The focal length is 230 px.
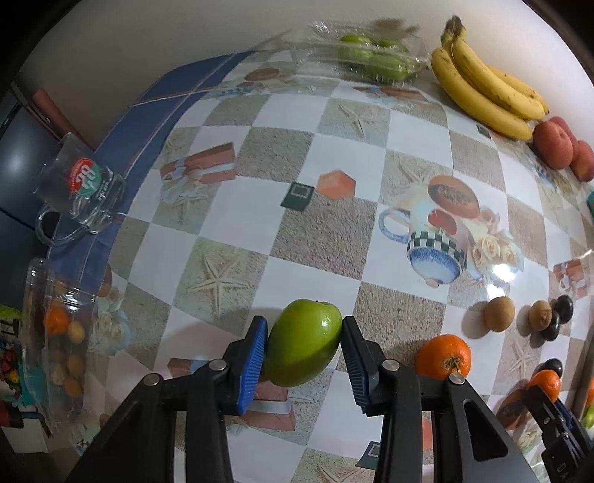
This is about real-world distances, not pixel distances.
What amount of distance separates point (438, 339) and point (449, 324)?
29mm

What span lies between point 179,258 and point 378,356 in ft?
0.54

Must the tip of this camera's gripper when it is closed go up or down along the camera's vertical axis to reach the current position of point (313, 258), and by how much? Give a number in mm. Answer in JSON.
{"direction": "up", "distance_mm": 37}

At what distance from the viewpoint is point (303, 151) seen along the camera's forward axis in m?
0.18

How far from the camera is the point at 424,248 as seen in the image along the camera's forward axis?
0.15 m

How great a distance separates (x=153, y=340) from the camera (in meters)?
0.15

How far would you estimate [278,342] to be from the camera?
0.351 feet

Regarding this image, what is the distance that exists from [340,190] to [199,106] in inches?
8.81

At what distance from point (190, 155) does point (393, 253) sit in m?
0.22

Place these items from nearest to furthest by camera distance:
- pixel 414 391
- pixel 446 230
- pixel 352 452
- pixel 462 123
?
pixel 414 391 < pixel 352 452 < pixel 446 230 < pixel 462 123

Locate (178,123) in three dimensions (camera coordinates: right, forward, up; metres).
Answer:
(-0.154, 0.217, 0.173)

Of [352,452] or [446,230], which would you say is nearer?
[352,452]

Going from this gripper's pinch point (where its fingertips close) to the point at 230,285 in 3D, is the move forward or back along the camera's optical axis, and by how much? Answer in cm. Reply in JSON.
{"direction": "forward", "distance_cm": 2.8}

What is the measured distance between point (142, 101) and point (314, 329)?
521mm

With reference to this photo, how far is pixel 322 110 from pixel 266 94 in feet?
0.26

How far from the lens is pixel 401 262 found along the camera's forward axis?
0.15 metres

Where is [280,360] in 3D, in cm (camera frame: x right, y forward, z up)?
(-1.0, 10.5, -4.9)

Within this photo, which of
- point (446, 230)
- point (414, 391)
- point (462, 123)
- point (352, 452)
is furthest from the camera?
point (462, 123)

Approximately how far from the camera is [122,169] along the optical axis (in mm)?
225

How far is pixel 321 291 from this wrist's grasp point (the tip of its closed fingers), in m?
0.03

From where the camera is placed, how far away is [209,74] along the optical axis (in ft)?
0.89

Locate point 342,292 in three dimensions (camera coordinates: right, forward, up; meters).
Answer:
(0.028, 0.148, -0.021)

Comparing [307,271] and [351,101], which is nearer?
[307,271]

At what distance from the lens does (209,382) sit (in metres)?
0.06

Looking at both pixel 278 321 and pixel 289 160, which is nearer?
pixel 278 321

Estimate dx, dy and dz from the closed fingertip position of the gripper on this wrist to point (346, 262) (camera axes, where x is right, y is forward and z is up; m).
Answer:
(0.031, 0.023, 0.034)

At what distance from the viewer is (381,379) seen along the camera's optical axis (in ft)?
0.23
